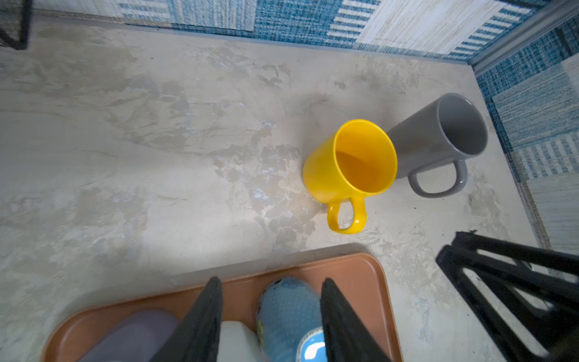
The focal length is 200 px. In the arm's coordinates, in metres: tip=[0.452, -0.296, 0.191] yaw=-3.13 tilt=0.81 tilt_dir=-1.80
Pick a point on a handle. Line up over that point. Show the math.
Handle: pixel (359, 223)
Spot straight below the gripper: (242, 262)
Offset right in the picture ≈ 0.115 m
Offset up in the picture ≈ 0.039 m
Picture right, in the arm's axes = (cos(yaw), sin(yaw)) = (cos(-3.13), sin(-3.13)) = (-1.000, -0.012)
Picture up, in the arm's axes = (-sin(yaw), cos(yaw)) = (0.012, -1.000)
Move = offset right · picture right + offset up · picture up = 0.115 · (-1.000, -0.012) + 0.039 · (0.012, -1.000) = (-0.115, -0.040) m
New position = tip + move = (0.452, -0.296) + (-0.115, -0.040) = (0.337, -0.336) m
Distance to move = √((-0.115)² + (-0.040)²) = 0.122 m
Lined up already (within 0.02 m)? 0.122 ≥ 0.02, so no
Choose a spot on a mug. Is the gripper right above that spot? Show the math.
Mug: pixel (441, 136)
Spot straight below the gripper: (242, 262)
Offset right in the picture ≈ 0.215 m
Offset up in the picture ≈ 0.130 m
Picture right, in the arm's axes = (cos(yaw), sin(yaw)) = (cos(-3.13), sin(-3.13)) = (-1.000, -0.012)
Picture up, in the arm's axes = (-sin(yaw), cos(yaw)) = (0.012, -1.000)
Move = offset right · picture right + offset up · picture up = 0.215 · (-1.000, -0.012) + 0.130 · (0.012, -1.000) = (-0.213, -0.133) m
New position = tip + move = (0.452, -0.296) + (-0.213, -0.133) = (0.239, -0.429) m
Distance to move = √((-0.213)² + (-0.133)²) = 0.251 m
Lined up (within 0.02 m)? 0.251 ≥ 0.02, so no
